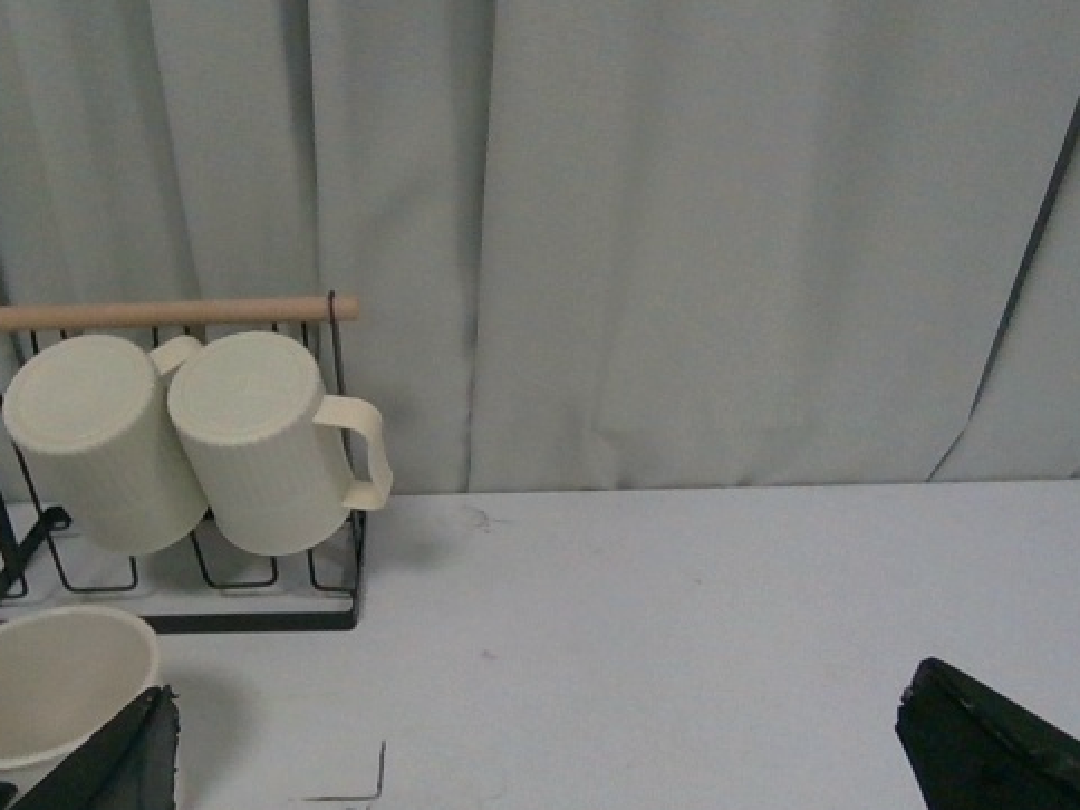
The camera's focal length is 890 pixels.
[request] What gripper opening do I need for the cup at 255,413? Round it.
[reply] 9 cm
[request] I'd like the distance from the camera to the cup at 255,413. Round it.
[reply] 42 cm
